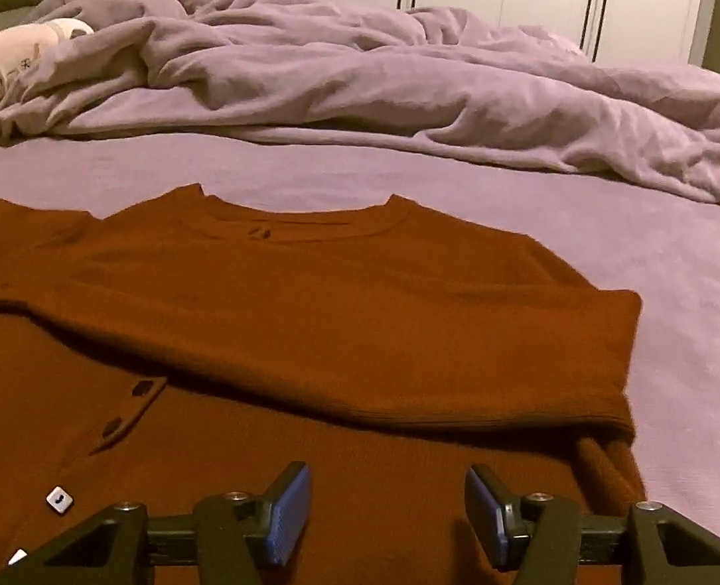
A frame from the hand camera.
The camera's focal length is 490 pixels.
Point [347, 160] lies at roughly 53.3 centimeters from the camera.
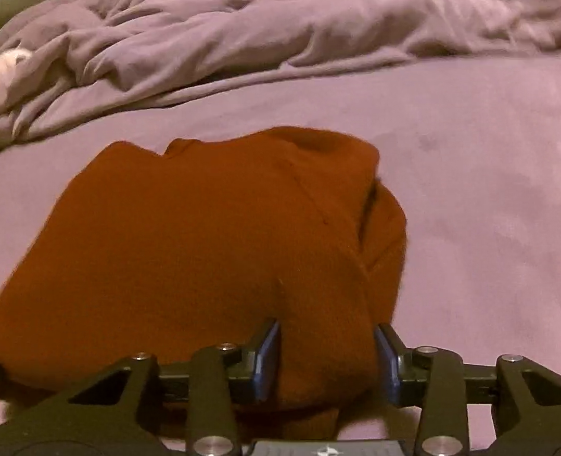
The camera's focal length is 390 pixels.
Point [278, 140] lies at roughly 30.3 centimeters from the camera.
